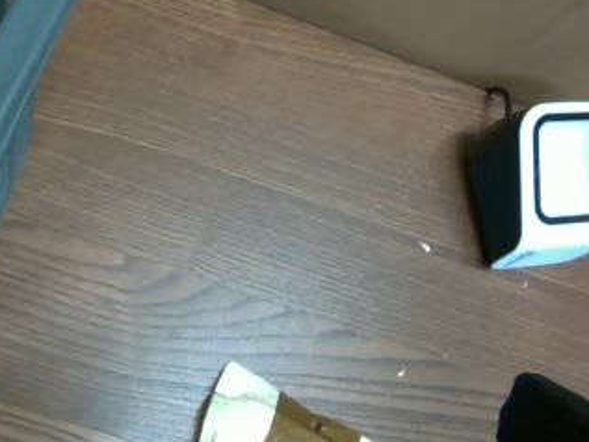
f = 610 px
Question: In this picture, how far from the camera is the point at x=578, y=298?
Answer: 22.4 in

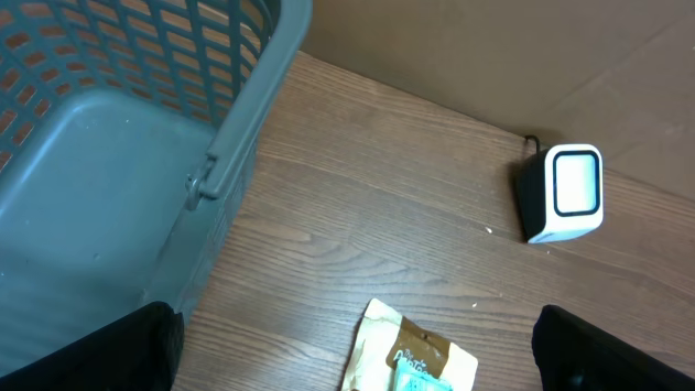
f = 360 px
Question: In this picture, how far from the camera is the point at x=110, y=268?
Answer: 15.1 in

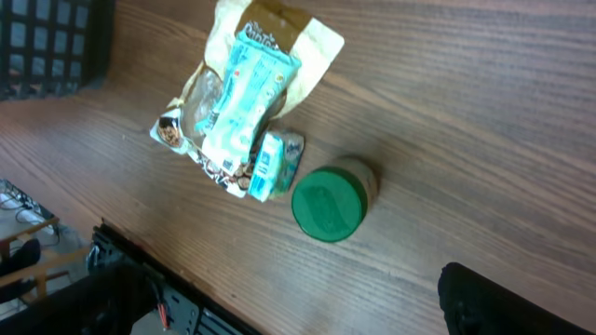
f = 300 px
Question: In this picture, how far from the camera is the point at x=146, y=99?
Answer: 17.6 in

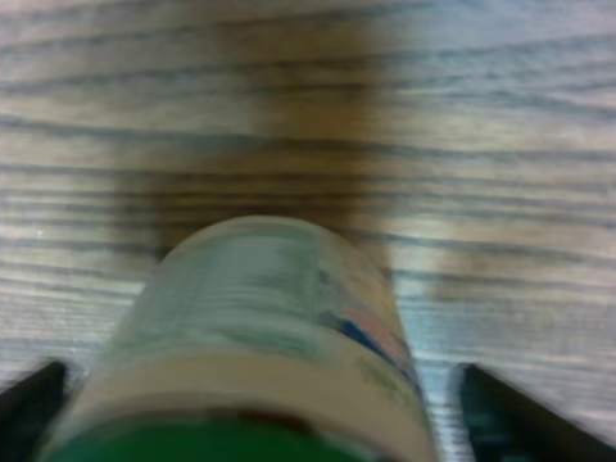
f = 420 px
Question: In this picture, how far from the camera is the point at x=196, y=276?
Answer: 3.2 in

